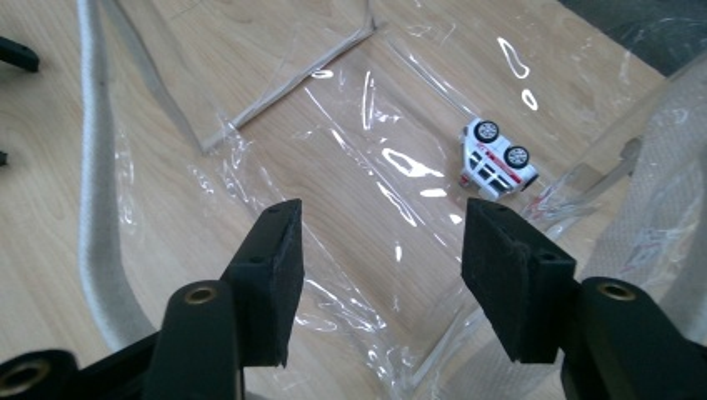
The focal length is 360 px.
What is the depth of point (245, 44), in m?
0.33
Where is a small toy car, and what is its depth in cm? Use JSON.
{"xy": [497, 167], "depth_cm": 25.8}
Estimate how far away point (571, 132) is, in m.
0.30
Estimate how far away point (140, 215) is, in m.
0.28
